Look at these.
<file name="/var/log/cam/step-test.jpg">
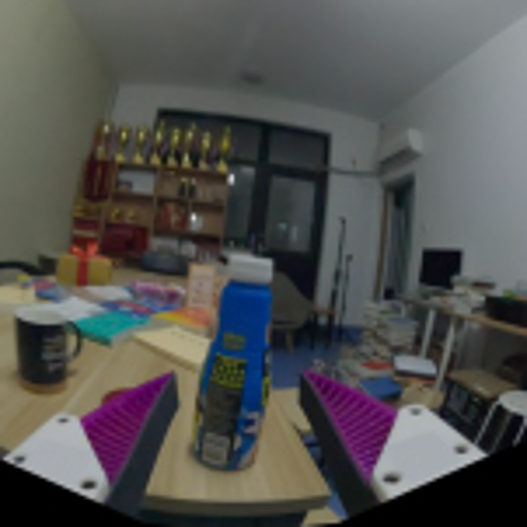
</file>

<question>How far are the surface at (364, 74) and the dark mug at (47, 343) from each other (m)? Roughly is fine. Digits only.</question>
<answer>3.9</answer>
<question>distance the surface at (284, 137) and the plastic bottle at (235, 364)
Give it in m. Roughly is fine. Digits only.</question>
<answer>4.3</answer>
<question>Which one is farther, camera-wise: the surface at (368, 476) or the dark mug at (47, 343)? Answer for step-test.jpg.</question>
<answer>dark mug at (47, 343)</answer>
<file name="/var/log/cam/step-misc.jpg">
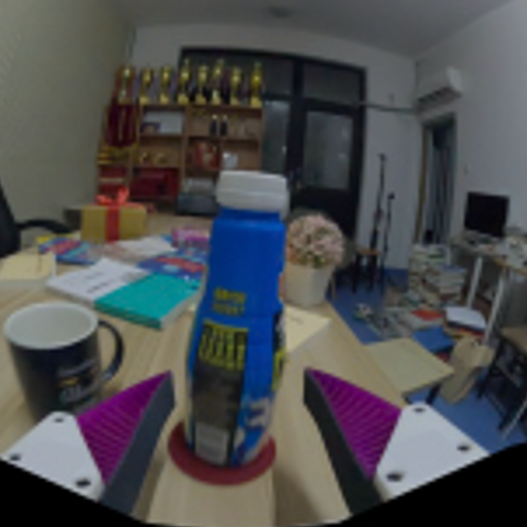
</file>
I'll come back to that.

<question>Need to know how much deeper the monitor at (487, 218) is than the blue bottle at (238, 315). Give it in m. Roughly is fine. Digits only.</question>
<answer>2.0</answer>
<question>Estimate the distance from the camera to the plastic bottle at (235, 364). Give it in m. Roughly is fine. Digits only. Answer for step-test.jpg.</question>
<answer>0.2</answer>
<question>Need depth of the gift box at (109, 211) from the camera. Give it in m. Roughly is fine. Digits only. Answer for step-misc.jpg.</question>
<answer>0.8</answer>
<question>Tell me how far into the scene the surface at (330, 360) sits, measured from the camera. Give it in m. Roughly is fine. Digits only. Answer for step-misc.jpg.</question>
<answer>0.4</answer>
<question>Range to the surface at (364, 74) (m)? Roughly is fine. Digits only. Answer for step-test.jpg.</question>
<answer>3.0</answer>
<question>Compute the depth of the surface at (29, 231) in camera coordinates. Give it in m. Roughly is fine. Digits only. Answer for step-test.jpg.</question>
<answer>2.4</answer>
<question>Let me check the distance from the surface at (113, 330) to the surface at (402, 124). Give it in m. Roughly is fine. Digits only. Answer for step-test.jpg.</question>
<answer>4.2</answer>
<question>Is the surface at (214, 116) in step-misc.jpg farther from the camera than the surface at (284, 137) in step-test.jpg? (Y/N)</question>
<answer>N</answer>
